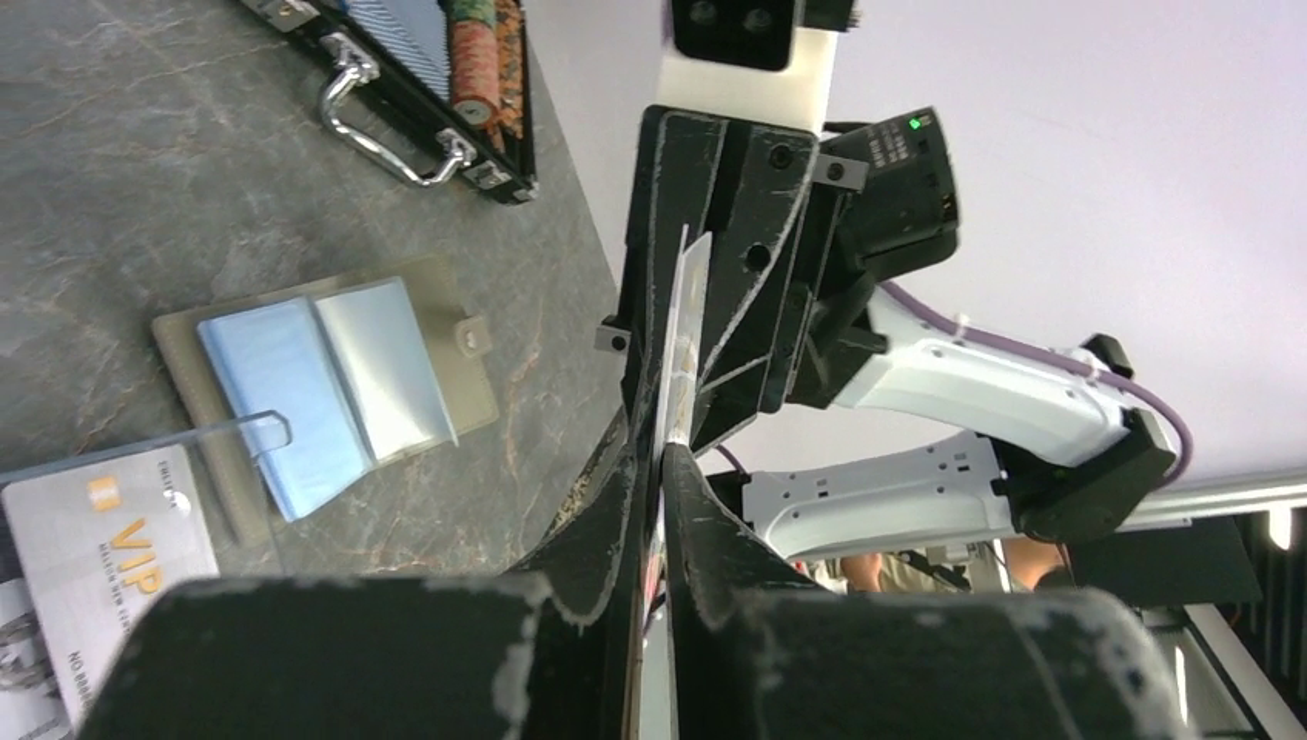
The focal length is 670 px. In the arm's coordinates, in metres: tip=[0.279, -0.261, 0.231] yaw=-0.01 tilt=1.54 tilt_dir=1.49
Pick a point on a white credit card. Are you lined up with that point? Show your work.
White credit card: at (107, 517)
Going straight down, the gripper lands at: (78, 580)
Offset right in the image ≈ -0.002 m
Offset up in the image ≈ 0.022 m
Image right, in the arm's axes = (cos(yaw), sin(yaw)) = (cos(-0.01), sin(-0.01)) = (1.000, -0.010)
Image up, in the arm's axes = (-sin(yaw), cos(yaw)) = (0.010, 1.000)
Move = offset right × image right + offset up × image up = -0.002 × (1.000, -0.010) + 0.022 × (0.010, 1.000) = (-0.002, 0.022) m
Target = tip + move = (0.279, -0.261) + (-0.002, 0.022) = (0.277, -0.239) m
Distance to move = √((-0.002)² + 0.022²) = 0.022 m
Lined up (within 0.02 m)? 0.022 ≥ 0.02, so no
